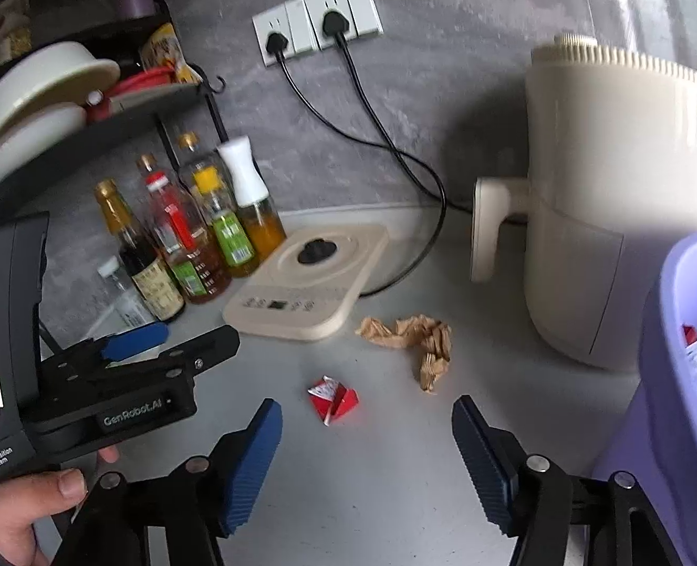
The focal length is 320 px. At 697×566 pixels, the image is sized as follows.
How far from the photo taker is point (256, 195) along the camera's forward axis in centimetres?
46.7

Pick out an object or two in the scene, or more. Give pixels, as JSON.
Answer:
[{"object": "purple bin", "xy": [681, 377]}]

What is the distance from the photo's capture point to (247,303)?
39.4 cm

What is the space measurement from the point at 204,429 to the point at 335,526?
17.2 cm

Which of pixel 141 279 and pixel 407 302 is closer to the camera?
pixel 407 302

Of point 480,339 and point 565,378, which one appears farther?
point 480,339

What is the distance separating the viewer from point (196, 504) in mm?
56

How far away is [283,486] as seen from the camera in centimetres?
21.5

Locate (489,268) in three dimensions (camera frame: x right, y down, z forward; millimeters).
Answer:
(143, -18, 307)

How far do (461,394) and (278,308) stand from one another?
8.70 inches

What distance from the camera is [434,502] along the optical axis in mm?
179

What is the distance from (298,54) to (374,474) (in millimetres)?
494

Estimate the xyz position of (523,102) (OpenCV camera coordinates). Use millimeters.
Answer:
(204, -225, 302)

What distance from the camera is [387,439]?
9.09 inches

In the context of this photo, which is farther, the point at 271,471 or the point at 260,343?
the point at 260,343

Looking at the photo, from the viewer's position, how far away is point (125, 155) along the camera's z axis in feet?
1.496

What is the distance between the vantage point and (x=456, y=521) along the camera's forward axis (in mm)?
162

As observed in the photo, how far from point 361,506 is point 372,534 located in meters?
0.024
